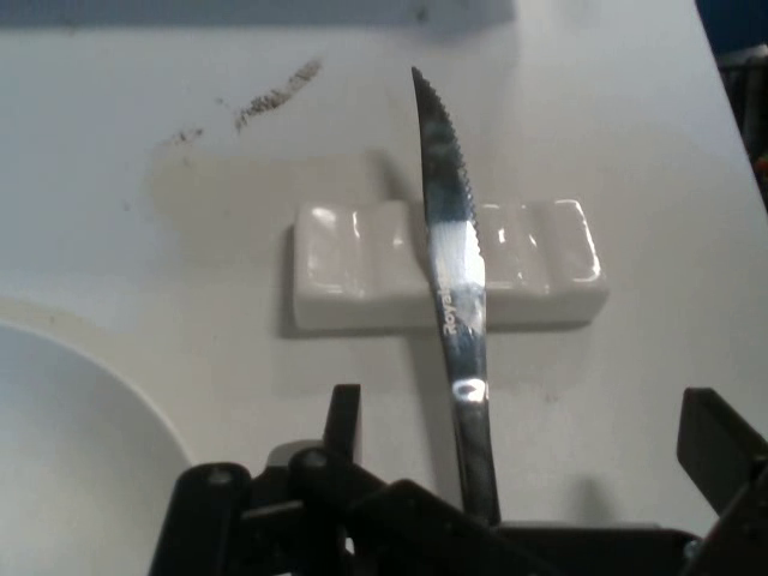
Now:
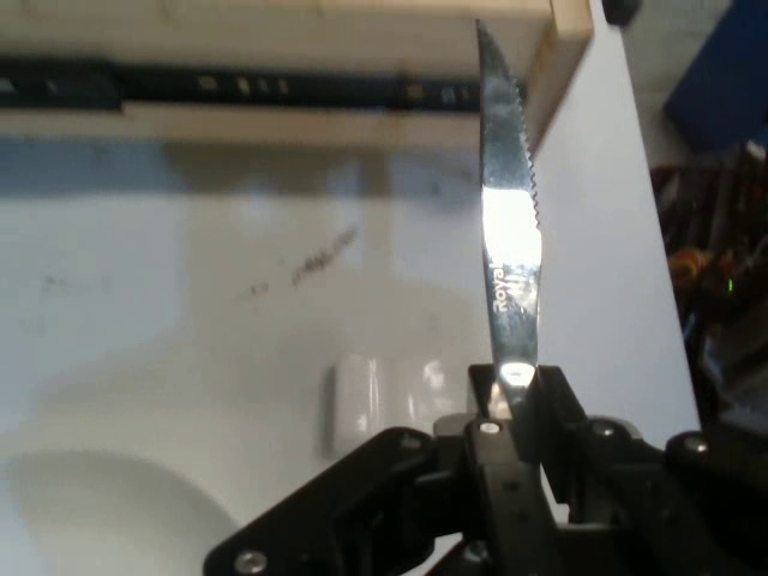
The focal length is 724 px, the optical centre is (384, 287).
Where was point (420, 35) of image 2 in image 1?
out of view
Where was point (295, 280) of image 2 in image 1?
[239, 123]
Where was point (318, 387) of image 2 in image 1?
[273, 253]
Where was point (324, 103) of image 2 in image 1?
out of view
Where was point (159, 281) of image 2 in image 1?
[53, 127]
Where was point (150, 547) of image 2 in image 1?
[28, 463]
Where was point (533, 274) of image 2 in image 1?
moved
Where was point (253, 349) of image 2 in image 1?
[183, 208]
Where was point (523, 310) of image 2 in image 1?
moved
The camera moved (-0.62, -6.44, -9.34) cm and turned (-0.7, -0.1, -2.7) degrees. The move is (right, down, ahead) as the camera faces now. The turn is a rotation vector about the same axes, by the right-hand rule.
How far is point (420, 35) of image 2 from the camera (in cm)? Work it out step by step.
Same point in image 1: out of view, so can't triangulate
Depth ≈ 31.3 cm
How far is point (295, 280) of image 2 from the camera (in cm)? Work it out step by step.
Same point in image 1: (239, 123)
Lens distortion: small
With the camera's turn undone = (239, 123) rotated by (0.7, 0.1, 2.7) degrees = (248, 107)
Disparity in y = 107 − 280 = -173 px
Pixels from centre = 107 − 287 = -180 px
Depth = (focal length × move down − pixels from centre × move ahead) ÷ disparity = (724 × (-6.44) − (-180) × (-9.34)) ÷ (-173) = (-4662.56 − 1681.2) ÷ (-173) = -6343.76 ÷ (-173) = 36.7 cm
